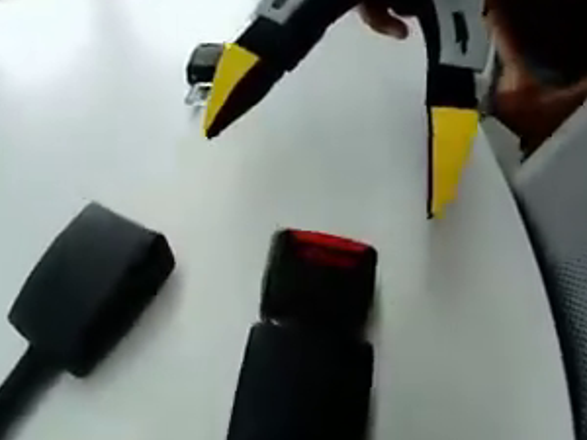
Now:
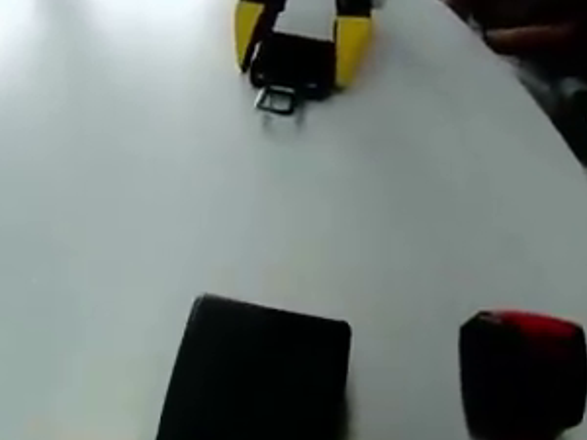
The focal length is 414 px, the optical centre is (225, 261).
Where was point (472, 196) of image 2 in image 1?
[343, 160]
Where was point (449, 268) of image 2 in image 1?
[294, 206]
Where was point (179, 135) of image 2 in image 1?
[129, 115]
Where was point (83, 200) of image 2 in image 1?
[55, 154]
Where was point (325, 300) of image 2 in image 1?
[187, 217]
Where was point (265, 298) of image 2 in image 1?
[147, 213]
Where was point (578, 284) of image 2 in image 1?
[435, 234]
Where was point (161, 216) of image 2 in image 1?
[100, 164]
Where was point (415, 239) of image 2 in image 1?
[273, 185]
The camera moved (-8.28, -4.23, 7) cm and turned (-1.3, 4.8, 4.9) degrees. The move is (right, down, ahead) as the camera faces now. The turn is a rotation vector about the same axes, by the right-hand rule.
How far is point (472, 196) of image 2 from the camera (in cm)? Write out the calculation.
In image 1: (343, 160)
Lens distortion: too large to triangulate
Depth by eye ≈ 19.1 cm
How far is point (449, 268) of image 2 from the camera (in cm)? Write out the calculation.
In image 1: (294, 206)
Lens distortion: too large to triangulate
Depth by eye ≈ 16.6 cm
